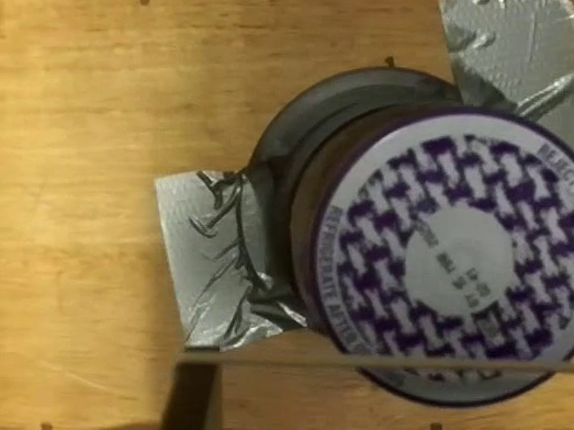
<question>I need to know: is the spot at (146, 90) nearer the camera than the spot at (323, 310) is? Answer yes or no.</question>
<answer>No</answer>
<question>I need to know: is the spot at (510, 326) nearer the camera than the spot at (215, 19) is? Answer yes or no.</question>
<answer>Yes</answer>
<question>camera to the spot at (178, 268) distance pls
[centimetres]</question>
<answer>30.6 centimetres</answer>
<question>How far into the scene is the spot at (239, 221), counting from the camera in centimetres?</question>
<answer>30.2 centimetres</answer>
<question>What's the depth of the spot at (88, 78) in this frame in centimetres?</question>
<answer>30.1 centimetres</answer>
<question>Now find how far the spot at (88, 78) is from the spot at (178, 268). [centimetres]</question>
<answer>7.8 centimetres</answer>
